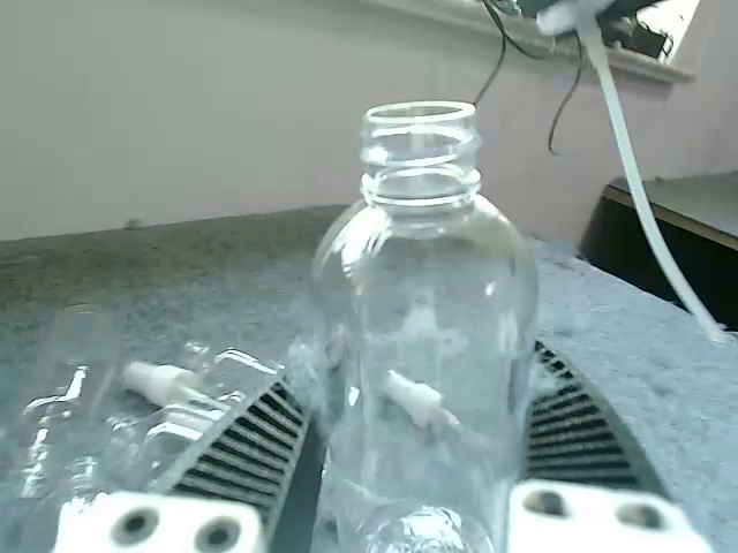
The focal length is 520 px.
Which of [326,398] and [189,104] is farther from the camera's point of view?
[189,104]

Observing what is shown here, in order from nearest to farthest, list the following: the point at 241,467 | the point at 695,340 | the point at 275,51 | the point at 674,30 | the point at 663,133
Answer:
the point at 241,467 < the point at 275,51 < the point at 695,340 < the point at 674,30 < the point at 663,133

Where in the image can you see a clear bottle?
[421, 311]

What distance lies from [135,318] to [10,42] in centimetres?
20.4

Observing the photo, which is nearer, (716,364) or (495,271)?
(495,271)

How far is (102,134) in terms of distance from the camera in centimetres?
41.7

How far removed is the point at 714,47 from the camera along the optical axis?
3.492ft

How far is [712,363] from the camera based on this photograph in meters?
0.50

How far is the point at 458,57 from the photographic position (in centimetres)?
64.0

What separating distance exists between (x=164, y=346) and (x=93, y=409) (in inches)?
2.73

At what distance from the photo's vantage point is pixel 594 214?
1061 millimetres

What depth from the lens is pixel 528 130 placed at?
0.78m

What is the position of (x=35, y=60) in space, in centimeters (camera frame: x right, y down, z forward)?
(-23.3, -15.1, 36.4)

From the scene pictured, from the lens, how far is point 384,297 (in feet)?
0.33

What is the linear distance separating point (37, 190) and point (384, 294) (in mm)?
405

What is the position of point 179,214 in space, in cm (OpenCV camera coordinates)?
(-17.9, -5.8, 49.7)

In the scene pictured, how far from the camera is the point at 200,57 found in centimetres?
43.9

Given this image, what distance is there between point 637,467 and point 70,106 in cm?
43.8
